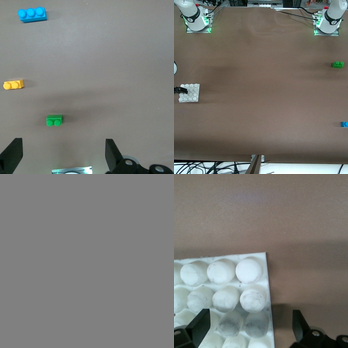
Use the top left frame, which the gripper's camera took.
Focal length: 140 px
L/R of the yellow block near (x=13, y=84) w.r.t. gripper:
left
the green two-stud brick near (x=54, y=120) left-right offset from the jaws:
left by 67 mm
the yellow block near (x=13, y=84) along-axis offset from the fingertips:
376 mm
depth reading for the green two-stud brick near (x=54, y=120):
576 mm
in-hand camera vertical offset from the gripper axis to the yellow block near (x=13, y=84):
up by 43 mm
